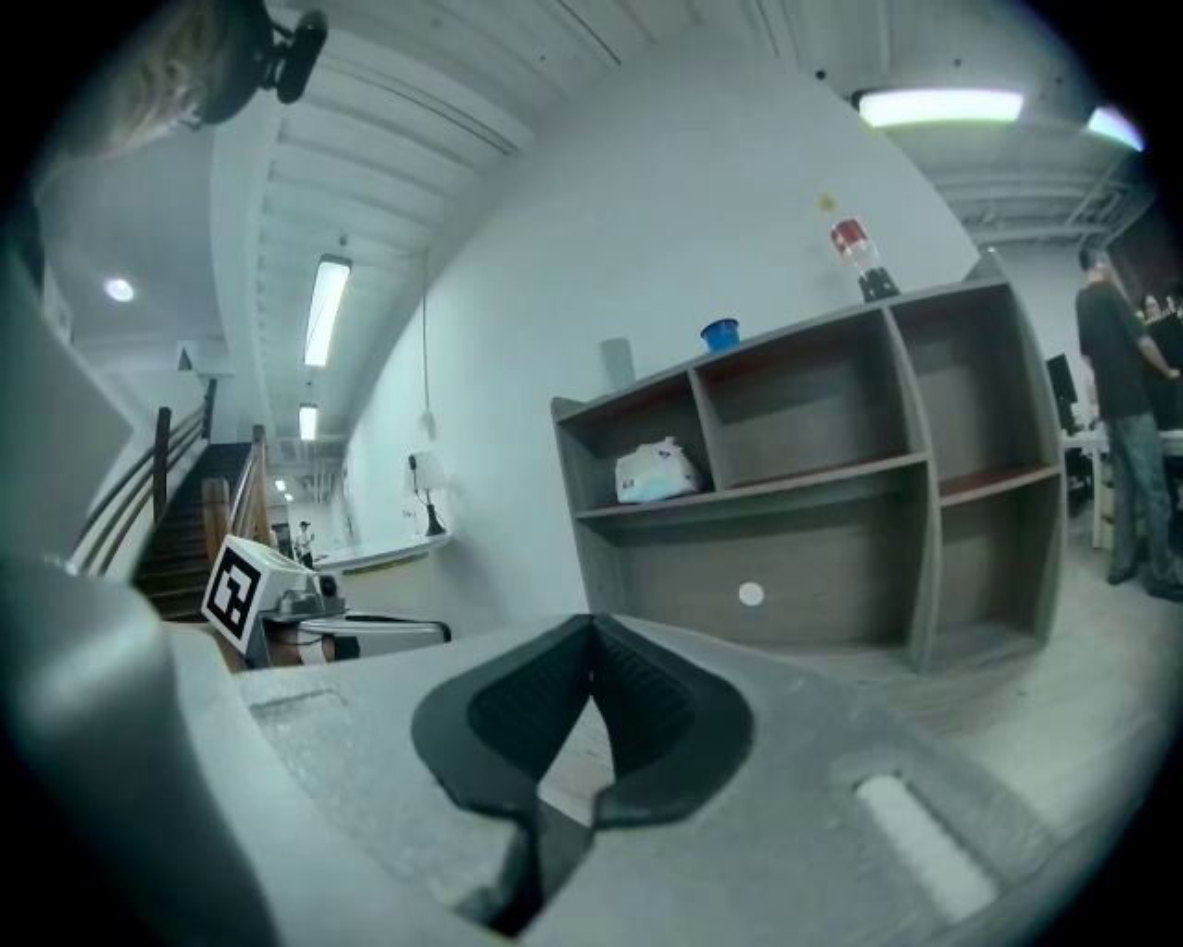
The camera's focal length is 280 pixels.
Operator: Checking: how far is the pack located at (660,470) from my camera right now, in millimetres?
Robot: 489
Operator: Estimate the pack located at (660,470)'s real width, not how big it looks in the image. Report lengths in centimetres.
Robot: 14.2
